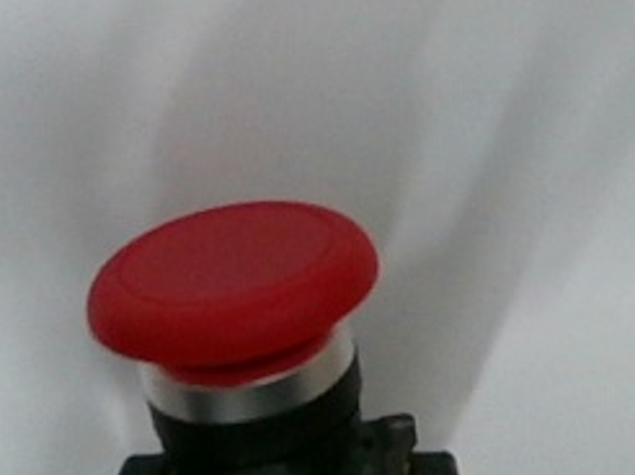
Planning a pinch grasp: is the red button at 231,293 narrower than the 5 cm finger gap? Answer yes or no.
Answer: Yes
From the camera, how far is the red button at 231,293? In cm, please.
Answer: About 13.1 cm
